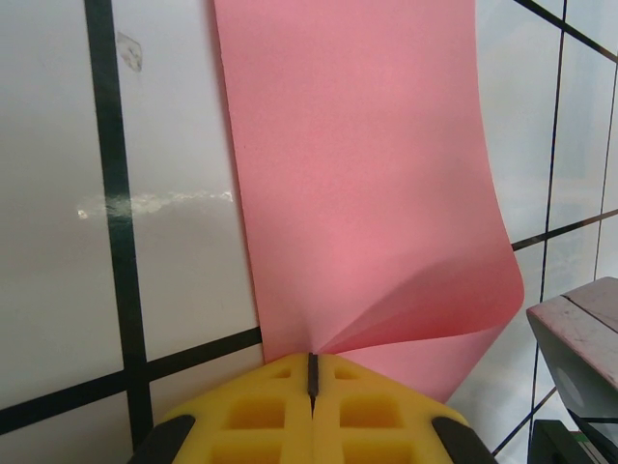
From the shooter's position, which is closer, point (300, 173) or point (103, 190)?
point (103, 190)

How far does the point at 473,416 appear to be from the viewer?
0.534 feet

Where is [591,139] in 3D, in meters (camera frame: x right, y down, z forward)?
(0.169, -0.056, 0.225)

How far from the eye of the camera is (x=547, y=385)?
8.82 inches

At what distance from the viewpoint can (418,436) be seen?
59 mm

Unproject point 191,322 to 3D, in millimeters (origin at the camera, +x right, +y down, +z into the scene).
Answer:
(-23, 17, 75)

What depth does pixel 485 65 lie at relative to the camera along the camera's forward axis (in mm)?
136

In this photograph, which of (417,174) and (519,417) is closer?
(417,174)

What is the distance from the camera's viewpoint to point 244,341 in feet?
0.28

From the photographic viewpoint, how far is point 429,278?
0.418ft

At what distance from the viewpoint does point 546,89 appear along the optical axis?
0.17 meters

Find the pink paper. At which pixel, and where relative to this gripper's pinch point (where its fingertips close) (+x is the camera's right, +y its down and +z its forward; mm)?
(367, 174), offset (15, -50, 9)

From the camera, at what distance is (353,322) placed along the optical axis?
0.11 metres

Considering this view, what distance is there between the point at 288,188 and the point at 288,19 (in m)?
0.04

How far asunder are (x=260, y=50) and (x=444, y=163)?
0.244 feet

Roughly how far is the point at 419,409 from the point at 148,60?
76 millimetres

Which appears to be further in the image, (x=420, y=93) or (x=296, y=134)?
(x=420, y=93)
